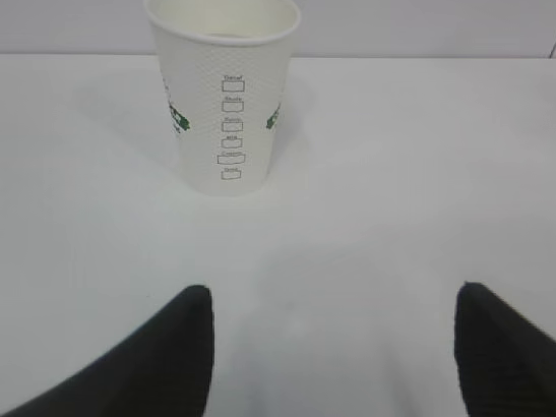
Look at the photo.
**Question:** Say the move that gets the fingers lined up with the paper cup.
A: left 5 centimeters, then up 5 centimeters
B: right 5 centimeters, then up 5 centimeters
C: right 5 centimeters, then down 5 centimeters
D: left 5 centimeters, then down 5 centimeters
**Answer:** A

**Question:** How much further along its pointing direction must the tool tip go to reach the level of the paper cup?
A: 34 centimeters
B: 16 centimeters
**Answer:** B

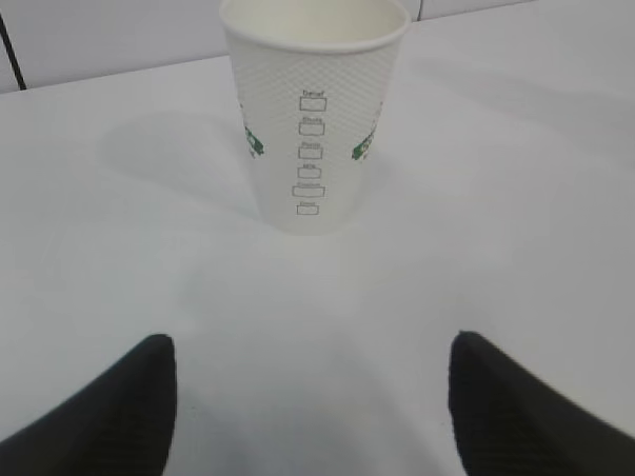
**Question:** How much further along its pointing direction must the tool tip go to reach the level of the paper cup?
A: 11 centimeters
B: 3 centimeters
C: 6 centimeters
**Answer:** A

